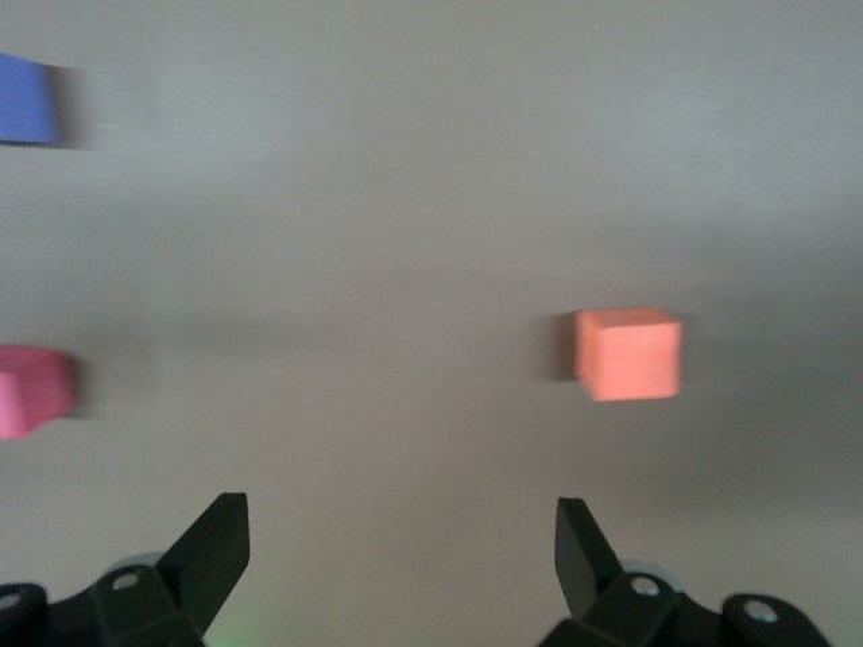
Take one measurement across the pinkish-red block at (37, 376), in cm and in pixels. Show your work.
Physical span ≈ 6.9 cm
Edges: (37, 348), (37, 426)
Span in pixels = 426 − 348 = 78 px
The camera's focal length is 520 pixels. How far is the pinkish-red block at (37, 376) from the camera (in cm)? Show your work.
Depth = focal length × physical span ÷ span in pixels = 520 × 6.9 ÷ 78 = 46.0 cm
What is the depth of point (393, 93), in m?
0.405
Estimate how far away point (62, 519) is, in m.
0.526
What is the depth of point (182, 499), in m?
0.516
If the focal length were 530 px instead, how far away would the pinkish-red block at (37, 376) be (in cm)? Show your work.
Depth = focal length × physical span ÷ span in pixels = 530 × 6.9 ÷ 78 = 46.9 cm
